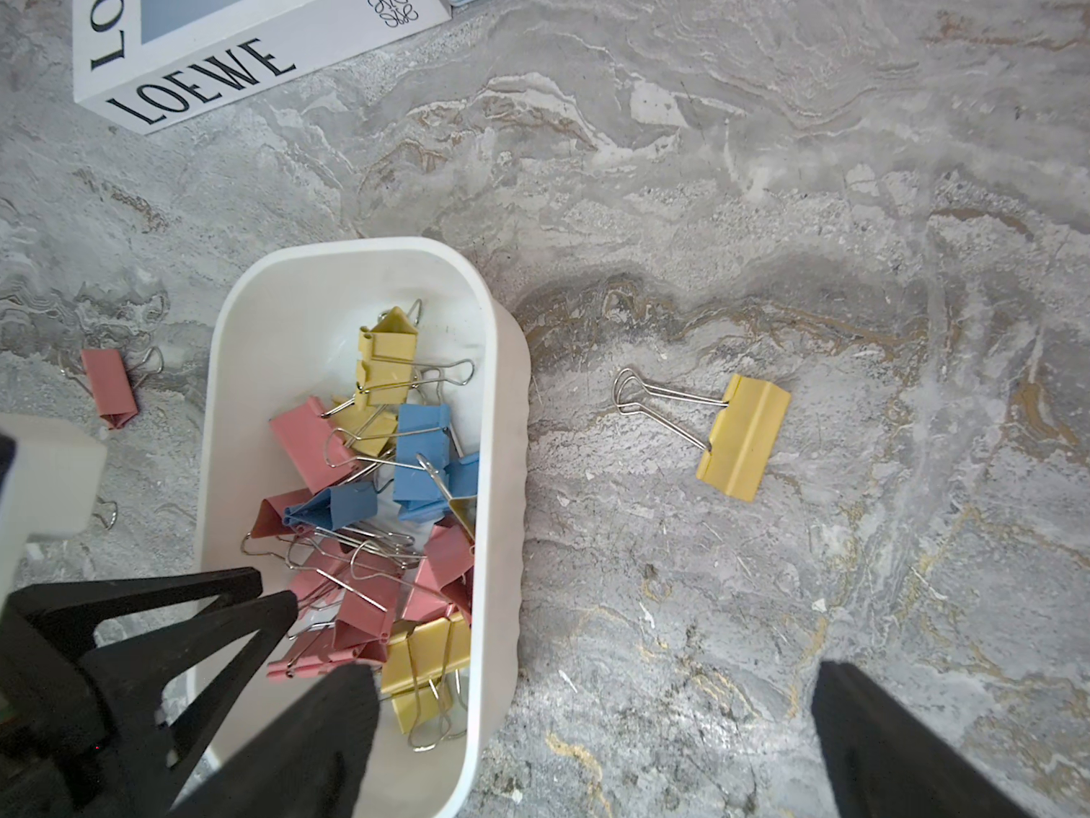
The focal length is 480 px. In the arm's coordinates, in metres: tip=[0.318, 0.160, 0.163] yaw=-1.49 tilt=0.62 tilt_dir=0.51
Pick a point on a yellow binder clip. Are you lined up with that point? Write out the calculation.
Yellow binder clip: pixel (739, 443)
Where the gripper would land if it went straight down: (690, 551)
Offset right in the image: about 0.025 m
Offset up in the image: about 0.049 m
Image right, in the arm's axes = (cos(yaw), sin(yaw)) = (cos(-1.49), sin(-1.49)) = (0.081, -0.997)
Image up, in the arm's axes = (-sin(yaw), cos(yaw)) = (0.997, 0.081)
Move = offset right * image right + offset up * image up = 0.025 * (0.081, -0.997) + 0.049 * (0.997, 0.081) = (0.051, -0.021) m
New position = tip + move = (0.318, 0.160) + (0.051, -0.021) = (0.369, 0.139) m
Distance to move = sqrt(0.051^2 + (-0.021)^2) = 0.055 m
Lined up (within 0.02 m)? 0.055 >= 0.02, so no
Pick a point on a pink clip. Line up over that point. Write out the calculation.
Pink clip: pixel (104, 368)
Where the gripper would land if it went straight down: (690, 551)
Offset right in the image: about -0.414 m
Offset up in the image: about 0.103 m
Image right, in the arm's axes = (cos(yaw), sin(yaw)) = (cos(-1.49), sin(-1.49)) = (0.081, -0.997)
Image up, in the arm's axes = (-sin(yaw), cos(yaw)) = (0.997, 0.081)
Move = offset right * image right + offset up * image up = -0.414 * (0.081, -0.997) + 0.103 * (0.997, 0.081) = (0.069, 0.421) m
New position = tip + move = (0.318, 0.160) + (0.069, 0.421) = (0.387, 0.581) m
Distance to move = sqrt(0.069^2 + 0.421^2) = 0.427 m
Lined up before moving (within 0.02 m)? 0.427 >= 0.02, so no
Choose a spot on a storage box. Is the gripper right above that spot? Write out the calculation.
Storage box: pixel (176, 50)
Where the gripper would land if it went straight down: (690, 551)
Offset right in the image: about -0.315 m
Offset up in the image: about 0.285 m
Image right, in the arm's axes = (cos(yaw), sin(yaw)) = (cos(-1.49), sin(-1.49)) = (0.081, -0.997)
Image up, in the arm's axes = (-sin(yaw), cos(yaw)) = (0.997, 0.081)
Move = offset right * image right + offset up * image up = -0.315 * (0.081, -0.997) + 0.285 * (0.997, 0.081) = (0.259, 0.337) m
New position = tip + move = (0.318, 0.160) + (0.259, 0.337) = (0.577, 0.497) m
Distance to move = sqrt(0.259^2 + 0.337^2) = 0.425 m
Lined up (within 0.02 m)? 0.425 >= 0.02, so no
